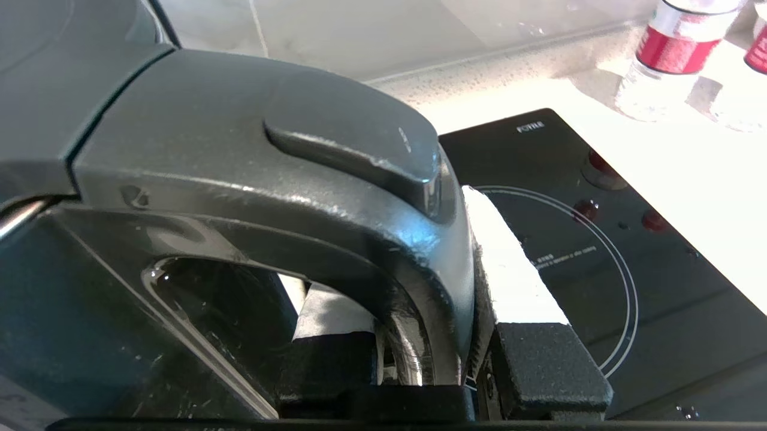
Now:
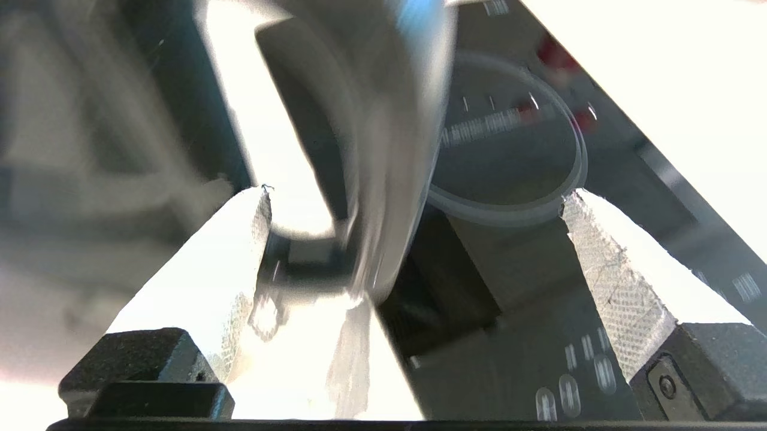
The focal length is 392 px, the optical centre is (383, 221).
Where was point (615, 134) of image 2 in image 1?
[666, 267]
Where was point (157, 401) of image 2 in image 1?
on the gripper
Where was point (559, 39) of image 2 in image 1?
[592, 150]
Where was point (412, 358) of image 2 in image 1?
out of view
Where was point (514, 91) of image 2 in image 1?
[534, 223]
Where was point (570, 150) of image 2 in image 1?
[605, 293]
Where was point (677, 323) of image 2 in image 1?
on the gripper
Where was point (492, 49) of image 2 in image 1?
[510, 174]
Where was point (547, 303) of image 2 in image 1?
out of view
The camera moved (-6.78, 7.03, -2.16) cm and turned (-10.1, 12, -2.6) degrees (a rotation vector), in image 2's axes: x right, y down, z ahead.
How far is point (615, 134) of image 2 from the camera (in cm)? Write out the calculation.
In image 1: (666, 267)
Lens distortion: small
Corrected for the turn = (666, 267) rotated by (10.1, -12, 2.6) degrees = (554, 206)
Shift in y = 206 - 134 = 72 px
Pixels from centre = 206 - 221 = -15 px
Depth = (focal length · move down - pixels from centre · move ahead) / shift = (392 · 7.03 - (-15) · (-2.16)) / 72 = (2755.76 - 32.4) / 72 = 2723.36 / 72 = 37.8 cm
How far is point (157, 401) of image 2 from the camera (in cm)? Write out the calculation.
In image 1: it moves with the camera, so can't triangulate
Estimated depth ≈ 6.2 cm
